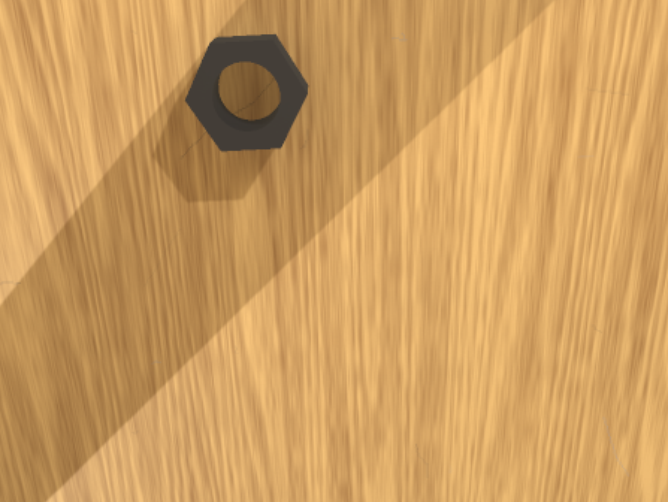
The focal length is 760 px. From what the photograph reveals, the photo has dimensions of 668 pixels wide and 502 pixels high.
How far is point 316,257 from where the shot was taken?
268 mm

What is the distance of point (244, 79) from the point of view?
0.246m

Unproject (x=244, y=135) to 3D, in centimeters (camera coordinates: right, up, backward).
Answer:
(-2.8, 3.5, -23.5)

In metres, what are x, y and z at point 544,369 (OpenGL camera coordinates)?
(0.080, -0.045, -0.286)

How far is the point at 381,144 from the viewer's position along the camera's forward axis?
25.4cm

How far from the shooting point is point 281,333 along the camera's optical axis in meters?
0.279

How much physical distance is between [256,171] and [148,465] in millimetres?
129

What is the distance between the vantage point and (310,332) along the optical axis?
0.914ft

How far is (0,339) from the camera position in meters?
0.277

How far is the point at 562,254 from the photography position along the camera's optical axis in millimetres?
270

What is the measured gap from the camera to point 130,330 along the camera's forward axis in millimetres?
277

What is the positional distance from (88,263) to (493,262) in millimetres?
143
